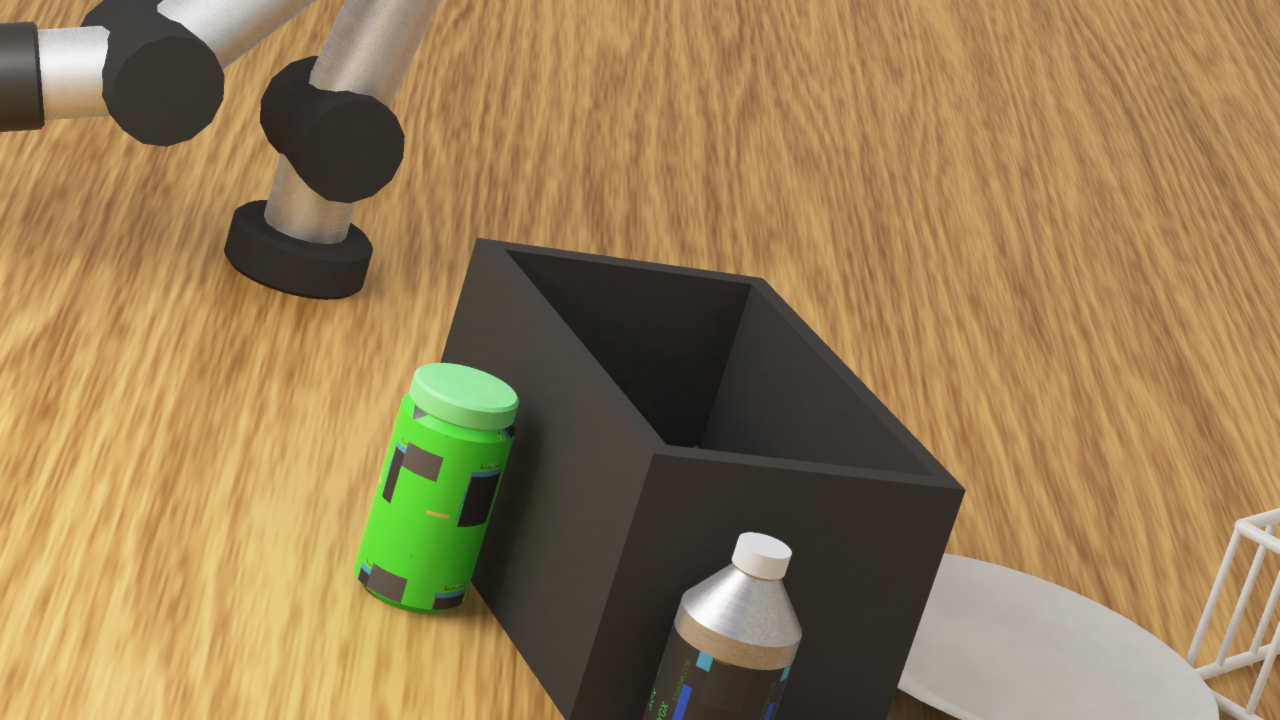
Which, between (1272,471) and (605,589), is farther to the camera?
(1272,471)

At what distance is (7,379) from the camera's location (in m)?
2.32

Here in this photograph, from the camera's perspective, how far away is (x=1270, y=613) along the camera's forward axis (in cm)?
246.0

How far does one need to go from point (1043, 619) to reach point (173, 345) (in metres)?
0.59

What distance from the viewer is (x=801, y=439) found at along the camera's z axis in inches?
89.75

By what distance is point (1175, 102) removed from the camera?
3865mm

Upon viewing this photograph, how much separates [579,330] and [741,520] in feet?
0.94

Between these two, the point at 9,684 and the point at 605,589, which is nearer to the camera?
the point at 9,684

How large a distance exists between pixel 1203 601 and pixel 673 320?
1.512 ft

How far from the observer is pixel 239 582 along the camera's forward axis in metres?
2.15

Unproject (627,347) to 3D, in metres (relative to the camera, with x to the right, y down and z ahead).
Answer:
(-0.008, -0.008, 2.347)

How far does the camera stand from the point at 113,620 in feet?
6.74

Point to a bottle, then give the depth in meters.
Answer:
[730, 641], 2.019 meters

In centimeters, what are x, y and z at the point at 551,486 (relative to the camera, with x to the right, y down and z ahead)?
(-5.1, 7.3, 215.3)

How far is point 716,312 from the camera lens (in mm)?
2360

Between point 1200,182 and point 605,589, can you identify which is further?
point 1200,182

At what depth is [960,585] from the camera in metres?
2.42

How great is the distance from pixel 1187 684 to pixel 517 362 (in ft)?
1.60
